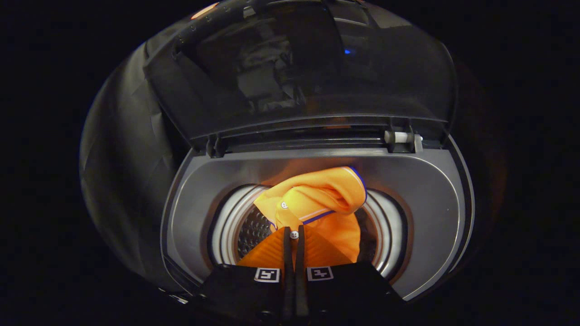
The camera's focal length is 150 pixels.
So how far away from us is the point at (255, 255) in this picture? The point at (255, 255) appears at a camera distance of 8.5 cm.
